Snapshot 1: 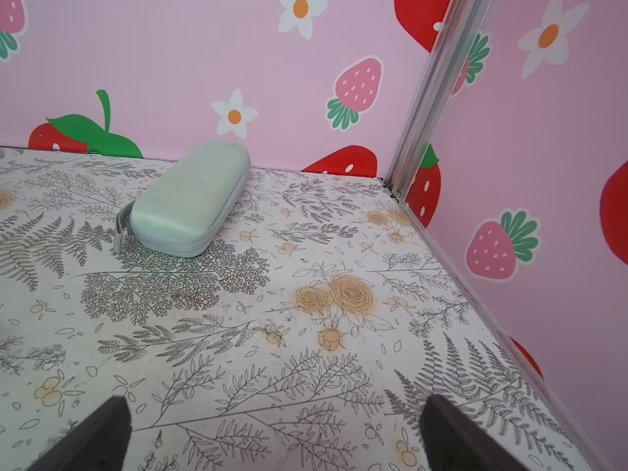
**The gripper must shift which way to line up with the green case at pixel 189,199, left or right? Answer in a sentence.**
In this image, the green case at pixel 189,199 sits on the gripper's left.

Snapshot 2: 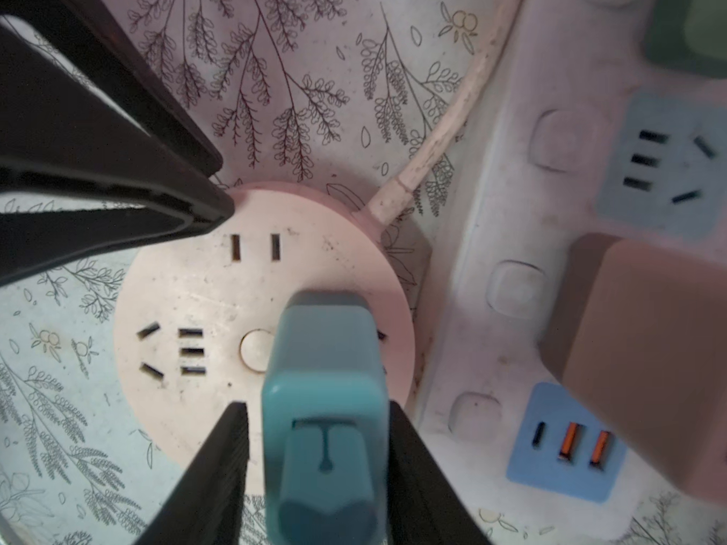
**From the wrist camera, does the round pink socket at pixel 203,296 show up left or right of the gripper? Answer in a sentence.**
With the gripper as reference, the round pink socket at pixel 203,296 sits to the left.

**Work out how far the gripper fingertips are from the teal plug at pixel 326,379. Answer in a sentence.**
Distance from the claw tips to the teal plug at pixel 326,379 is estimated at 3.1 cm.

